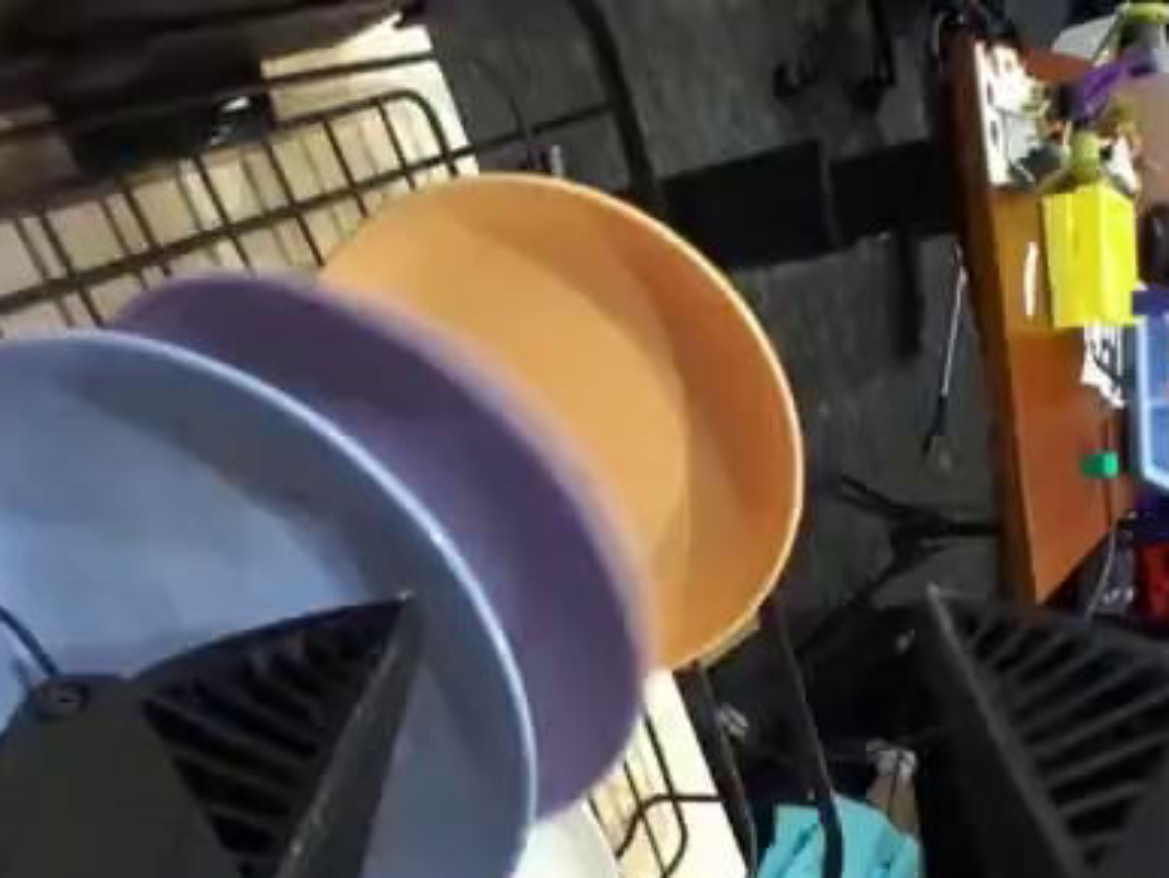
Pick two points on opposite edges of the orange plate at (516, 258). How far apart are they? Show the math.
Real size ≈ 15.5 cm
Edges: (446, 186), (779, 571)
Size in pixels = √((779 - 446)² + (571 - 186)²) = 509 px
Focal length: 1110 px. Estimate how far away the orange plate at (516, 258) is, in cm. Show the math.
Distance from the camera = focal length × real size / size in pixels = 1110 × 15.5 / 509 = 33.8 cm
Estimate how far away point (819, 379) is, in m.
2.845
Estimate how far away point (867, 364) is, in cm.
305.5
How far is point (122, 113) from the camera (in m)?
0.307
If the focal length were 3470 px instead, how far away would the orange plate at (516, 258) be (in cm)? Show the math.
Distance from the camera = focal length × real size / size in pixels = 3470 × 15.5 / 509 = 105.7 cm
